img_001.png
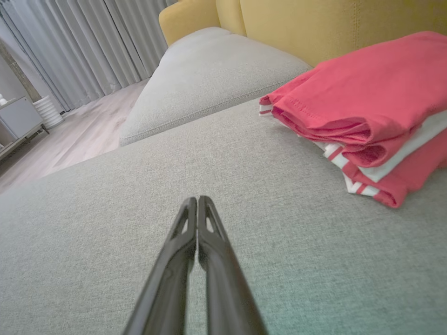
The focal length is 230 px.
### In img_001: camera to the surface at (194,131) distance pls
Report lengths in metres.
0.359

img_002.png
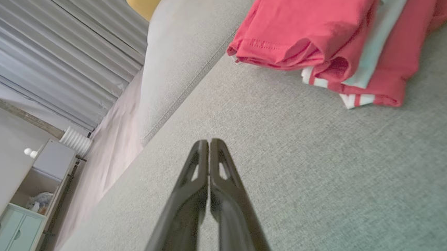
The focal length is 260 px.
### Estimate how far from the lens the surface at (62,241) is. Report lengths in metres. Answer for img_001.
0.222

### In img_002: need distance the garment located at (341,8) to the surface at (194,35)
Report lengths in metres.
0.559

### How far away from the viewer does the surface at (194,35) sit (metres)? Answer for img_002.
0.662

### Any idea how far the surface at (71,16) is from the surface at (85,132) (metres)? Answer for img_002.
1.684

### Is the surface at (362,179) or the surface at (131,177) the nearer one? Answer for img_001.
surface at (362,179)

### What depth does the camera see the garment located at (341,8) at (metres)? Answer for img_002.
0.148

